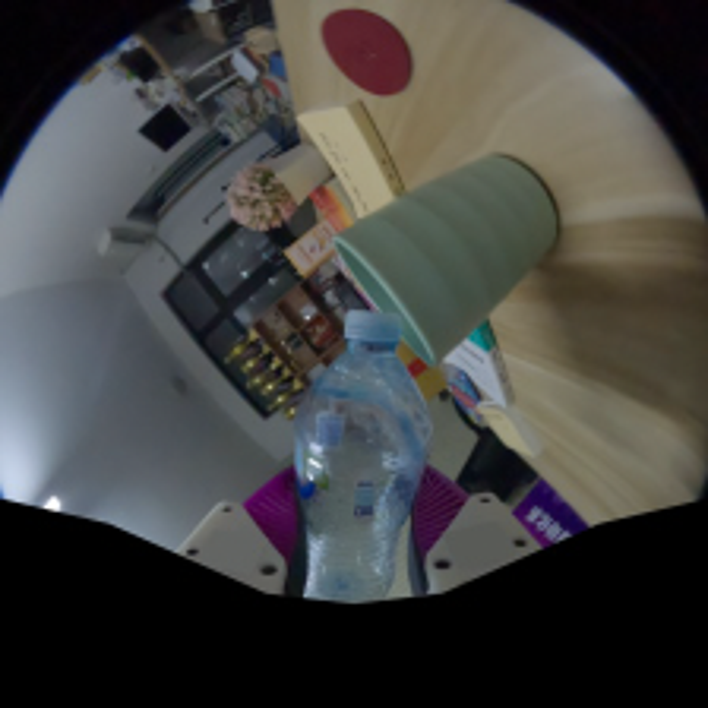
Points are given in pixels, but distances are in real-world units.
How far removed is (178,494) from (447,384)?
2490 millimetres

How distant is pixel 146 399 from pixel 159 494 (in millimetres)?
1072

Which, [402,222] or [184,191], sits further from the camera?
[184,191]

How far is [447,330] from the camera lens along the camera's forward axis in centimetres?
10.5

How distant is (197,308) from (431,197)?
380.3cm

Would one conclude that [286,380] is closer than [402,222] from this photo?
No

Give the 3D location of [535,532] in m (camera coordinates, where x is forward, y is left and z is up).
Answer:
(1.056, -1.046, -1.047)

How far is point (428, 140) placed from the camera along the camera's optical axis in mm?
151

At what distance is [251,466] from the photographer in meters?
3.167

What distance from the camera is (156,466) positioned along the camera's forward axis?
6.086 ft

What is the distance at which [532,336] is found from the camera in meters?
0.224

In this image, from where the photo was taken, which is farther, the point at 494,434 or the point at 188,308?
the point at 188,308

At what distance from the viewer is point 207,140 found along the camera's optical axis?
2159mm

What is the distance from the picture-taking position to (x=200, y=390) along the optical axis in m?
3.304

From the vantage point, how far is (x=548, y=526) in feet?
3.365

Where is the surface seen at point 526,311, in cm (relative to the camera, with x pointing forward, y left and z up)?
(20.8, -15.0, 3.6)

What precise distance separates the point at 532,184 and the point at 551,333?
138 millimetres
